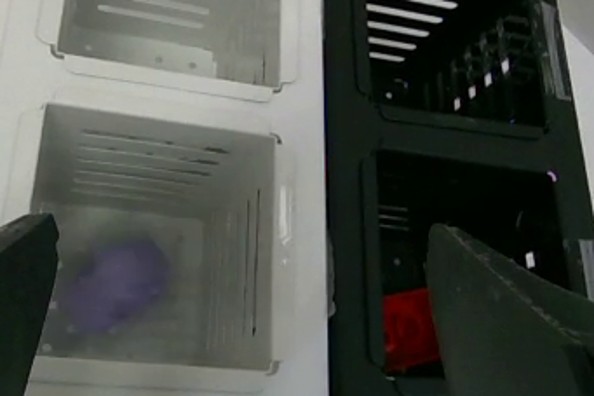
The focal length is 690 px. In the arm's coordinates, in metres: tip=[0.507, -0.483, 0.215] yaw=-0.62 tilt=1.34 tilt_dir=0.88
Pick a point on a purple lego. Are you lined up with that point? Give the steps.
Purple lego: at (119, 278)
Spot straight below the gripper: (135, 361)
Gap right in the image ≈ -0.011 m
Gap up in the image ≈ 0.035 m
Image right, in the arm's axes = (cos(yaw), sin(yaw)) = (cos(-0.62), sin(-0.62)) = (0.814, -0.581)
Image up, in the arm's axes = (-sin(yaw), cos(yaw)) = (0.581, 0.814)
Move = gap right × image right + gap up × image up = -0.011 × (0.814, -0.581) + 0.035 × (0.581, 0.814) = (0.011, 0.035) m
Target = tip + move = (0.507, -0.483) + (0.011, 0.035) = (0.518, -0.448) m
Distance to move = √(0.011² + 0.035²) = 0.037 m
Lined up (within 0.02 m)? 0.037 ≥ 0.02, so no
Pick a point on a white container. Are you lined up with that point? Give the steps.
White container: at (300, 260)
Spot straight below the gripper: (135, 361)
Gap right in the image ≈ 0.035 m
Gap up in the image ≈ 0.015 m
Image right, in the arm's axes = (cos(yaw), sin(yaw)) = (cos(-0.62), sin(-0.62)) = (0.814, -0.581)
Image up, in the arm's axes = (-sin(yaw), cos(yaw)) = (0.581, 0.814)
Move = gap right × image right + gap up × image up = 0.035 × (0.814, -0.581) + 0.015 × (0.581, 0.814) = (0.037, -0.008) m
Target = tip + move = (0.507, -0.483) + (0.037, -0.008) = (0.544, -0.491) m
Distance to move = √(0.037² + (-0.008)²) = 0.038 m
Lined up (within 0.02 m)? 0.038 ≥ 0.02, so no
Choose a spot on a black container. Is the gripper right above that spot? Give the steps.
Black container: at (344, 138)
Spot straight below the gripper: (135, 361)
Gap right in the image ≈ 0.049 m
Gap up in the image ≈ 0.058 m
Image right, in the arm's axes = (cos(yaw), sin(yaw)) = (cos(-0.62), sin(-0.62)) = (0.814, -0.581)
Image up, in the arm's axes = (-sin(yaw), cos(yaw)) = (0.581, 0.814)
Move = gap right × image right + gap up × image up = 0.049 × (0.814, -0.581) + 0.058 × (0.581, 0.814) = (0.074, 0.019) m
Target = tip + move = (0.507, -0.483) + (0.074, 0.019) = (0.581, -0.464) m
Distance to move = √(0.074² + 0.019²) = 0.076 m
Lined up (within 0.02 m)? 0.076 ≥ 0.02, so no
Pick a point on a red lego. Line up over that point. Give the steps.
Red lego: at (408, 327)
Spot straight below the gripper: (135, 361)
Gap right in the image ≈ 0.112 m
Gap up in the image ≈ 0.015 m
Image right, in the arm's axes = (cos(yaw), sin(yaw)) = (cos(-0.62), sin(-0.62)) = (0.814, -0.581)
Image up, in the arm's axes = (-sin(yaw), cos(yaw)) = (0.581, 0.814)
Move = gap right × image right + gap up × image up = 0.112 × (0.814, -0.581) + 0.015 × (0.581, 0.814) = (0.100, -0.053) m
Target = tip + move = (0.507, -0.483) + (0.100, -0.053) = (0.607, -0.536) m
Distance to move = √(0.100² + (-0.053)²) = 0.113 m
Lined up before moving (within 0.02 m)? 0.113 ≥ 0.02, so no
